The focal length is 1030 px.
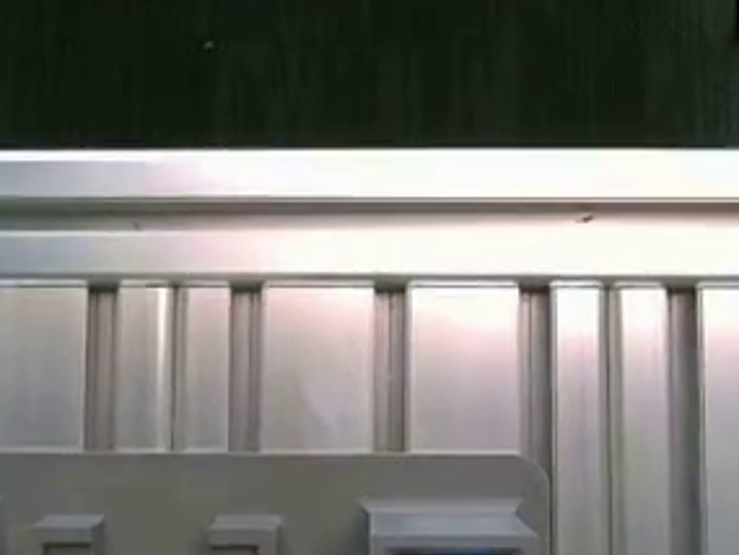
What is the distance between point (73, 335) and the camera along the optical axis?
28.1 cm

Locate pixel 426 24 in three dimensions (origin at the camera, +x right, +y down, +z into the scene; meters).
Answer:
(0.061, -0.271, 1.101)

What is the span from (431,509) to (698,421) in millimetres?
77

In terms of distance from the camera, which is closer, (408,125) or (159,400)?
(159,400)

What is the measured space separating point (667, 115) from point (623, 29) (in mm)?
104

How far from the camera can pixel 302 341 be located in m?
0.280

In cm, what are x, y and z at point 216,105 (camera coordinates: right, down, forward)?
(-16.3, -18.4, 109.3)

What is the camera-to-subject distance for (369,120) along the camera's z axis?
108.9 centimetres

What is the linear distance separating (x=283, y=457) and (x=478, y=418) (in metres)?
0.053

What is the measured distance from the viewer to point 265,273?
0.283 m

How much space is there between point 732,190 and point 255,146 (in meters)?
0.852

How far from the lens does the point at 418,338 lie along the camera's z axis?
28.0 centimetres

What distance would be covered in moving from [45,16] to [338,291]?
0.938 m

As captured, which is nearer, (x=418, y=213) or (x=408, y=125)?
(x=418, y=213)

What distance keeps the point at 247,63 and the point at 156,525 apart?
2.900ft

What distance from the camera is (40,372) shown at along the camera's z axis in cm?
28.0

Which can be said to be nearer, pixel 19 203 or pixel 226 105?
pixel 19 203

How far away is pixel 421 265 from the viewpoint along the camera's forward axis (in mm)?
283

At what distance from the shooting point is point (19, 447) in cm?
27.7

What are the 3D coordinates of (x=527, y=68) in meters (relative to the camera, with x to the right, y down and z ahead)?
(0.168, -0.222, 1.095)

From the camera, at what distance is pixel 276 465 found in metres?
0.270
